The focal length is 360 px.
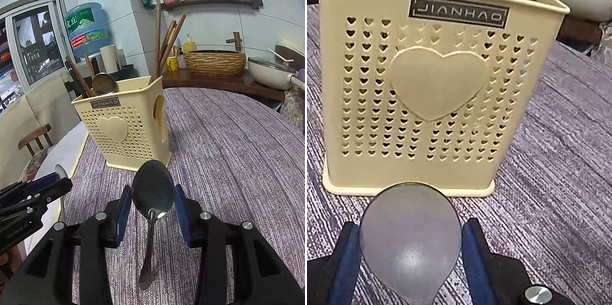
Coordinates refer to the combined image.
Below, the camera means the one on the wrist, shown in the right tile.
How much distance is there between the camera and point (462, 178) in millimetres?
262

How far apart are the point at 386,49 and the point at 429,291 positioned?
124 millimetres

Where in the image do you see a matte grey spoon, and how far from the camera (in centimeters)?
[413, 248], 12.1 centimeters

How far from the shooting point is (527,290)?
0.080 metres

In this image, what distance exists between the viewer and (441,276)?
11.7 cm

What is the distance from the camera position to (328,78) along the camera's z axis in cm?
18.6

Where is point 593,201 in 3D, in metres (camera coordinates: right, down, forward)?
(0.122, 0.045, 0.302)

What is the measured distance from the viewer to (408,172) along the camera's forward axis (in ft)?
0.811

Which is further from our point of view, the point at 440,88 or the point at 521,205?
the point at 521,205

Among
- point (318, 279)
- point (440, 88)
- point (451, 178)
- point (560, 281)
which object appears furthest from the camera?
point (451, 178)

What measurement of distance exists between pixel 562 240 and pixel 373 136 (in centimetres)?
16.0

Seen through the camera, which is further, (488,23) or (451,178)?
(451,178)

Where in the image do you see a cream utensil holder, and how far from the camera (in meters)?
[439,80], 0.199 meters

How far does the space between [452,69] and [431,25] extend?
0.097 feet

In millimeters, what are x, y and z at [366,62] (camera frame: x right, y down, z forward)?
(-50, -48, 181)

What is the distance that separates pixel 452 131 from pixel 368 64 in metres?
0.073

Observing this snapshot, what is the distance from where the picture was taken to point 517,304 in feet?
0.257

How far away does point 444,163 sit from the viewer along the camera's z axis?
24.8 centimetres

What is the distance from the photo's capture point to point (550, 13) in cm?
18.4
